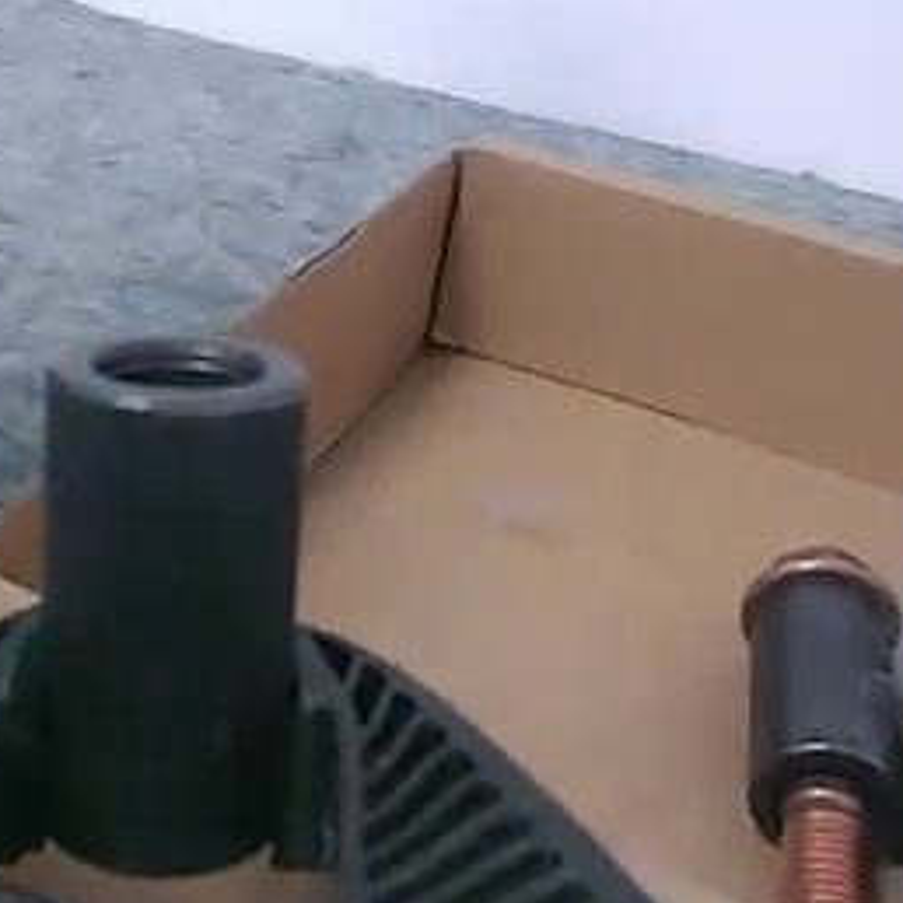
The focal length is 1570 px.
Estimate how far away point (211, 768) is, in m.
0.112
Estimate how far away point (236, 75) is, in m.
0.439
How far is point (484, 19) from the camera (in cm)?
42.7
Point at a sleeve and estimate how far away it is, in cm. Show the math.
Pixel: (169, 579)
Edges: (153, 874), (171, 338)
Span in the image = √((171 − 153)² + (874 − 338)²) = 536 px
Real span ≈ 3.8 cm
Depth = focal length × real span / span in the image = 1570 × 3.8 / 536 = 11.1 cm
